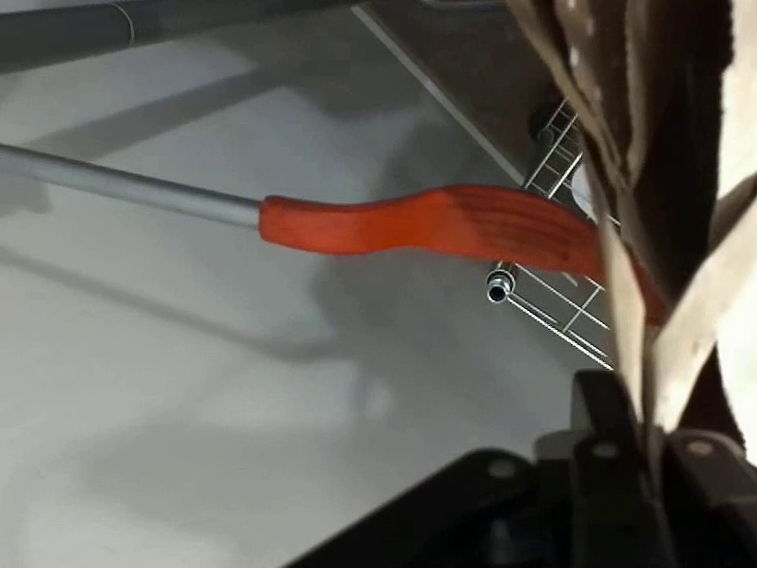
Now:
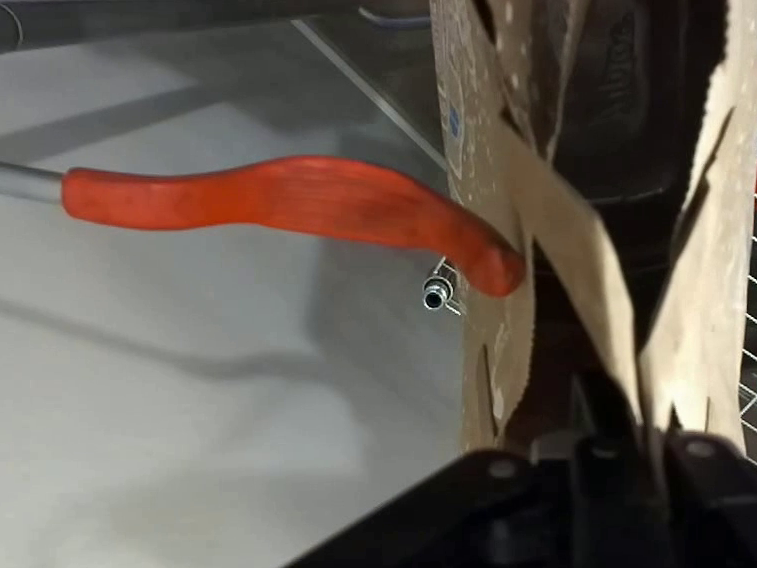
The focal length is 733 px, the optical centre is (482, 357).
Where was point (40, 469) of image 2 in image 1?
[145, 449]
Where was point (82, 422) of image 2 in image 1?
[178, 404]
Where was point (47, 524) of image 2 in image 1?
[153, 501]
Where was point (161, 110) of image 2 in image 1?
[230, 95]
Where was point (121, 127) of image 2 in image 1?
[196, 113]
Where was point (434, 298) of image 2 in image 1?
[498, 292]
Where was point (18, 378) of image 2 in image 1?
[121, 361]
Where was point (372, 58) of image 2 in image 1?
[421, 40]
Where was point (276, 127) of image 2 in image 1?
[334, 111]
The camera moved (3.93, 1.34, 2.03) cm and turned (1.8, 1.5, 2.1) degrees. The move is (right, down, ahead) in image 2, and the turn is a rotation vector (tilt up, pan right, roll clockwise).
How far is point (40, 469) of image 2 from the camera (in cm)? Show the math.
In image 1: (145, 449)
Lens distortion: small
Without the rotation = (145, 449) rotated by (-1.8, -1.5, -2.1) degrees = (124, 487)
Shift in x = 124 - 40 = 84 px
Pixels from centre = 124 - 482 = -358 px
Depth = (focal length * move right - pixels from centre * move ahead) / shift = (733 * 3.93 - (-358) * 2.03) / 84 = (2880.69 - (-726.74)) / 84 = 3607.43 / 84 = 42.9 cm
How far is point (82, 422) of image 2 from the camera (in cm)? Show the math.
In image 1: (178, 404)
Lens distortion: small
Without the rotation = (178, 404) rotated by (-1.8, -1.5, -2.1) degrees = (157, 439)
Shift in x = 157 - 82 = 75 px
Pixels from centre = 157 - 482 = -325 px
Depth = (focal length * move right - pixels from centre * move ahead) / shift = (733 * 3.93 - (-325) * 2.03) / 75 = (2880.69 - (-659.75)) / 75 = 3540.44 / 75 = 47.2 cm
